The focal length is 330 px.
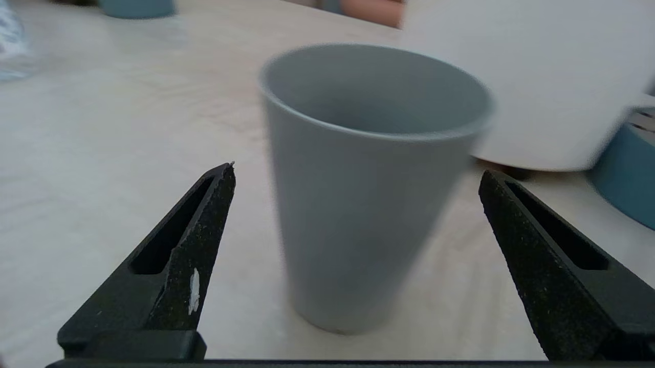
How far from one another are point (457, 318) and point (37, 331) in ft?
0.679

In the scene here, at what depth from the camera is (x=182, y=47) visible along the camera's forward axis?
0.487 metres

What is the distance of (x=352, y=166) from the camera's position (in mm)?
91

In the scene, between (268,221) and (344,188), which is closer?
(344,188)

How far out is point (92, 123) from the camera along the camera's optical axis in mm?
312

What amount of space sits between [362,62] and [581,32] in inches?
6.41

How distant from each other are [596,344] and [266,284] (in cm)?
14.7

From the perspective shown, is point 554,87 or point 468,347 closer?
point 468,347

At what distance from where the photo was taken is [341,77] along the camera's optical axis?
139mm

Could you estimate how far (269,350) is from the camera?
0.156 metres

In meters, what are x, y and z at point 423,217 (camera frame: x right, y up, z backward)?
(0.032, -0.009, -0.111)

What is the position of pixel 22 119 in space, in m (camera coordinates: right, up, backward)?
(-0.290, 0.067, -0.310)

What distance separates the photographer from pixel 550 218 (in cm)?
10.2

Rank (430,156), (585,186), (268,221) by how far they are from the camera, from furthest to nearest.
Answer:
1. (585,186)
2. (268,221)
3. (430,156)

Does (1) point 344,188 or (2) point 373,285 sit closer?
(1) point 344,188

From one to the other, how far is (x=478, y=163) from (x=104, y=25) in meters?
0.608

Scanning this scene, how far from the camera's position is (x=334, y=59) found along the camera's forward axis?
13.5 centimetres

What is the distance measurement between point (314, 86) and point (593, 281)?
0.356 ft

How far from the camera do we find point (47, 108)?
32.9 centimetres

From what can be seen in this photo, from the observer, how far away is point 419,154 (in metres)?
0.088

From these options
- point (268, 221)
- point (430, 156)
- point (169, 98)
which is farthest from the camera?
point (169, 98)

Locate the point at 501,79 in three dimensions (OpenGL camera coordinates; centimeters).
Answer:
(12.2, 7.9, -23.5)

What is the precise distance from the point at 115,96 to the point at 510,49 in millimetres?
380
